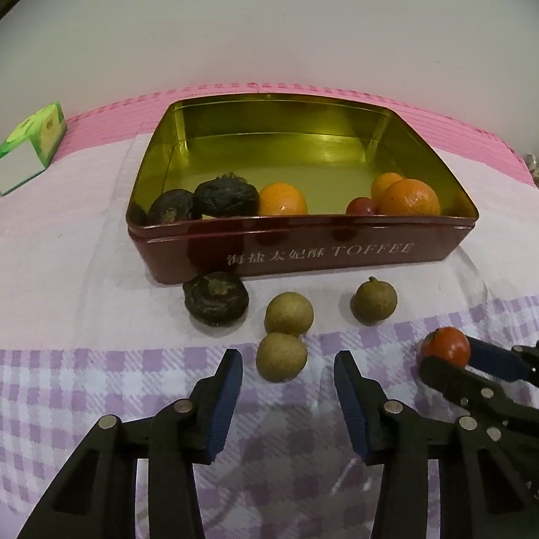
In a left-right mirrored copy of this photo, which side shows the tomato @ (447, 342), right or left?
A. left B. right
A
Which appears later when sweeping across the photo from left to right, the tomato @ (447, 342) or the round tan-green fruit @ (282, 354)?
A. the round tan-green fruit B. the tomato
B
